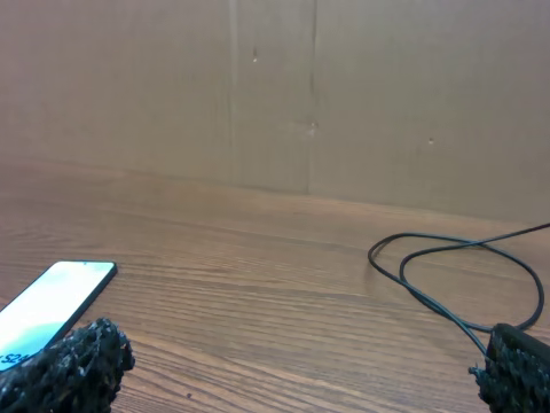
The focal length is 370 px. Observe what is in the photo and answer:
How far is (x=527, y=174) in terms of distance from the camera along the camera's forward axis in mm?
516

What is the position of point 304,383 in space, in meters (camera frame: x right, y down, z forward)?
(0.024, 0.143, 0.299)

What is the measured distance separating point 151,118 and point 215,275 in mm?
399

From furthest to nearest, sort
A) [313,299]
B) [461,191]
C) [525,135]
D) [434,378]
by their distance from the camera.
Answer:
[461,191], [525,135], [313,299], [434,378]

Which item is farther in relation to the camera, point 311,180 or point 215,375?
point 311,180

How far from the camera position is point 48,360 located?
0.073m

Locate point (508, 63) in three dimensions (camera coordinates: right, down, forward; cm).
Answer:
(31.8, -19.5, 47.6)

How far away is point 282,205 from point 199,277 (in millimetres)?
214

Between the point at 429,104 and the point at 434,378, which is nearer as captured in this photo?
the point at 434,378

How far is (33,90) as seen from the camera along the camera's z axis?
2.581 ft

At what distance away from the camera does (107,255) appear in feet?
1.601

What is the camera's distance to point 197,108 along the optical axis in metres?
0.671

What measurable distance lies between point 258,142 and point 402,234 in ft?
0.960

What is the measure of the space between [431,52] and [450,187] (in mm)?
205

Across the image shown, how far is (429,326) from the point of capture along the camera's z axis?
349mm

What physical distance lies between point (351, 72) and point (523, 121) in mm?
256

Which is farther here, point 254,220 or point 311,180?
point 311,180

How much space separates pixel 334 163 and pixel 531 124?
11.58 inches

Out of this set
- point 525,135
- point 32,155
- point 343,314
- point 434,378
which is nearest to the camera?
point 434,378

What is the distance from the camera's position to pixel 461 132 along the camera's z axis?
52.9cm

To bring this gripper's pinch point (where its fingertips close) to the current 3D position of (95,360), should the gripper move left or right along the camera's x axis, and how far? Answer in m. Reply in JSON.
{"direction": "left", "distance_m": 0.048}

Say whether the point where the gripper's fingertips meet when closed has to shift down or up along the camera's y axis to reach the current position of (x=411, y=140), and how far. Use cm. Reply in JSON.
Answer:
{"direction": "up", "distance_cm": 13.6}

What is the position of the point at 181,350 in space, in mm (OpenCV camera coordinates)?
(-82, 127, 338)

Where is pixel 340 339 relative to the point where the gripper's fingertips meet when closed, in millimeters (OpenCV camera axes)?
(53, 88, 247)

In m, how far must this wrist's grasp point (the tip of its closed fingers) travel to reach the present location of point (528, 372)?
0.050

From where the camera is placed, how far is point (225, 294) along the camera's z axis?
0.409 meters

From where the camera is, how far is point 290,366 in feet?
1.036
